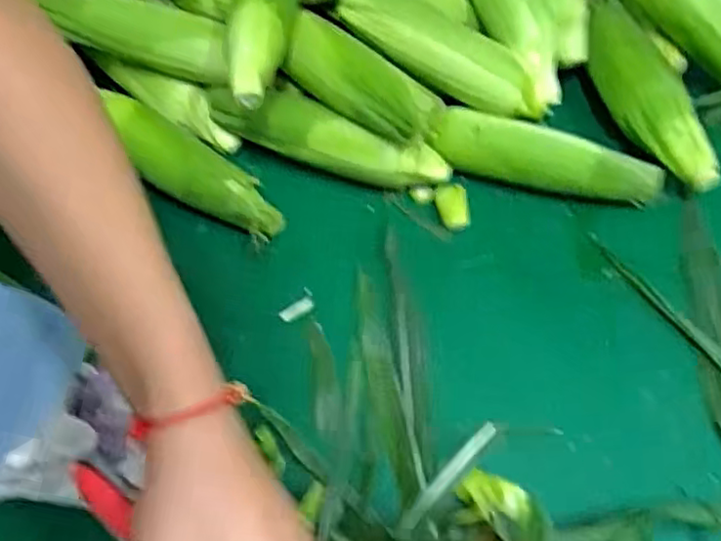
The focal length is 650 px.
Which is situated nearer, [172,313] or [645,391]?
[172,313]

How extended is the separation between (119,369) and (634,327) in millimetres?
431

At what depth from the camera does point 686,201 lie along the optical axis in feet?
1.880

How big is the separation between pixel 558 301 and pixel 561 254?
0.041 m

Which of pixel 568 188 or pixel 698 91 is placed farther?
pixel 698 91

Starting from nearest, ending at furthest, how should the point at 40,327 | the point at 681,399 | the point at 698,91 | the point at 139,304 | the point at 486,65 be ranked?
the point at 139,304 < the point at 40,327 < the point at 681,399 < the point at 486,65 < the point at 698,91

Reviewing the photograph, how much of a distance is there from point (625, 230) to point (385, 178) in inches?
8.47

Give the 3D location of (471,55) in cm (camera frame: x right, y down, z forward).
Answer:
(9.6, -18.8, 57.4)

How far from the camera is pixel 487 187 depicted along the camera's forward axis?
1.960 feet

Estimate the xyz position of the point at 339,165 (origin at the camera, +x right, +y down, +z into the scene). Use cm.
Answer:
(-2.0, -9.5, 59.2)

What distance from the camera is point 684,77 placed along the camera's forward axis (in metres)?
0.643

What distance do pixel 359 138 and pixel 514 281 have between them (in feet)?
0.609

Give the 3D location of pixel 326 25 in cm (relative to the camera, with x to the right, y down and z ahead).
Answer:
(-3.1, -22.4, 59.8)

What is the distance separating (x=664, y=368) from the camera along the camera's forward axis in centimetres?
53.2

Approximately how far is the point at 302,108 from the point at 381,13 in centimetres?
10.8

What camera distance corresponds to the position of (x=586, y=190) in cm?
58.8

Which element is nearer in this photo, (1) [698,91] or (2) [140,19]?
(2) [140,19]

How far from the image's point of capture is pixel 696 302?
0.562 m

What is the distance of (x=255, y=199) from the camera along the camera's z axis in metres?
0.560

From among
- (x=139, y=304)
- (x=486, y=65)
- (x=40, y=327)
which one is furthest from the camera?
(x=486, y=65)

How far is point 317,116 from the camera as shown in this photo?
59.0 cm

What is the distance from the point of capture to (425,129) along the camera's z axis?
0.553 m

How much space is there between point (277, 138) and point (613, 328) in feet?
1.109
